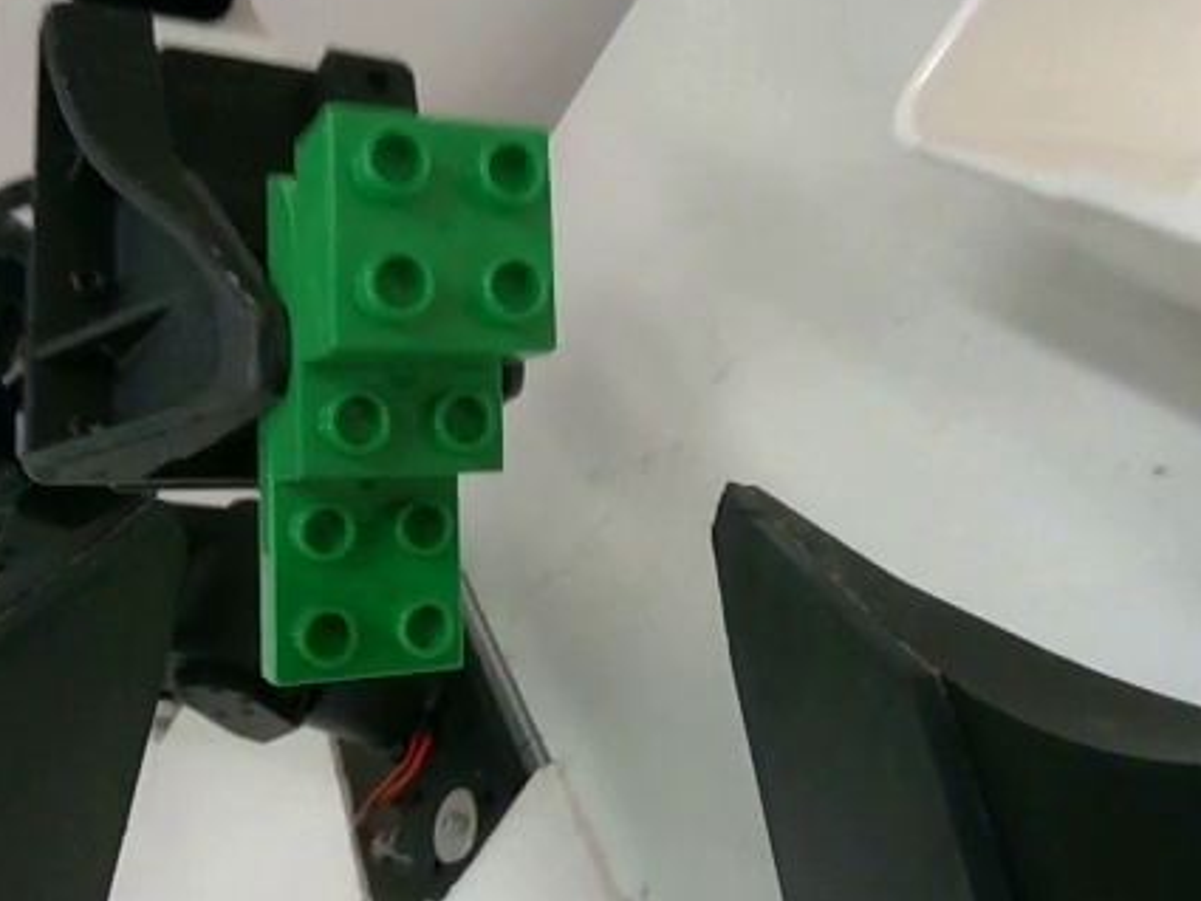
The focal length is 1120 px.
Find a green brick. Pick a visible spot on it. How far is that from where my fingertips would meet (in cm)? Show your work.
Where the fingertips would meet: pixel (446, 514), depth ≈ 14.9 cm
Green brick: pixel (357, 552), depth ≈ 17.5 cm
Forward = object depth - fingertip depth = 17.5 - 14.9 = 2.6 cm
Right of the fingertips ≈ -1.5 cm
Down from the fingertips ≈ 0.9 cm
Straight-line distance = √(forward² + right² + down²) = √(2.6² + (-1.5)² + 0.9²) = 3.1 cm
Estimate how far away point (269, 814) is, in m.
0.622
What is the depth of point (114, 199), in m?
0.228
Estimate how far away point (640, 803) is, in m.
0.388
